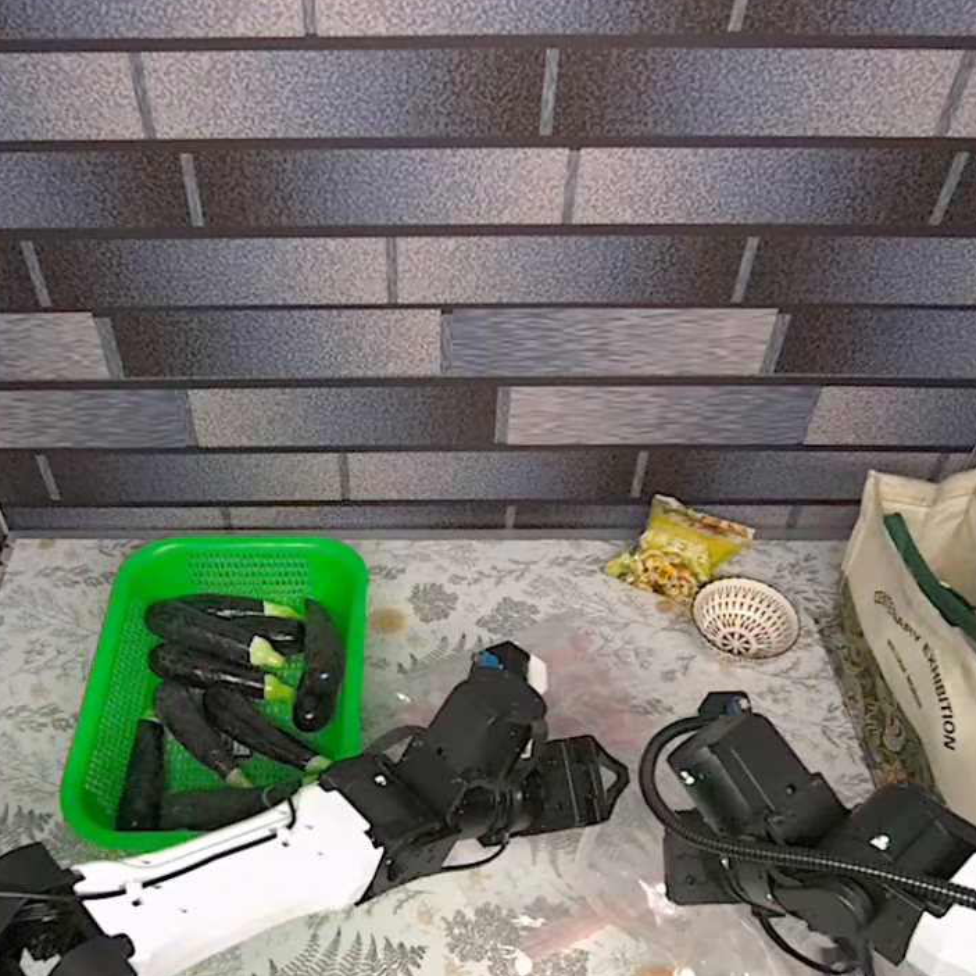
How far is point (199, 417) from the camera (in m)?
1.144
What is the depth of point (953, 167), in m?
0.930
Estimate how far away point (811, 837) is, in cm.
58.5
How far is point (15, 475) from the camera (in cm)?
120.3
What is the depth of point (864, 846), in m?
0.535
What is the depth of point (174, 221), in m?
0.963
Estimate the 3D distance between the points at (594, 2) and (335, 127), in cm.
24.1
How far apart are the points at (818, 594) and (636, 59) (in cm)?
61.8
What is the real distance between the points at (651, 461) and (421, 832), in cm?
72.3
